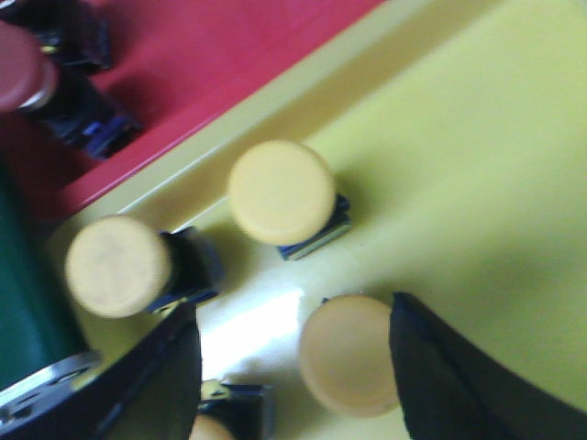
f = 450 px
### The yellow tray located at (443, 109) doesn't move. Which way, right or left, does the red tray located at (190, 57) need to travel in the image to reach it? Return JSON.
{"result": "right"}

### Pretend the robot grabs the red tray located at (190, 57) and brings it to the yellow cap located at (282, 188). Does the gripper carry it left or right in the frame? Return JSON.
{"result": "right"}

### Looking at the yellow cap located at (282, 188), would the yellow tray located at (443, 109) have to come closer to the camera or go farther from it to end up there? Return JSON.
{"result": "closer"}

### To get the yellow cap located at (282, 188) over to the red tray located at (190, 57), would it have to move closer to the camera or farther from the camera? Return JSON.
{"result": "farther"}

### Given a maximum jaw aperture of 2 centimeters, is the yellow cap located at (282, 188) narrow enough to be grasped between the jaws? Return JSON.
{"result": false}

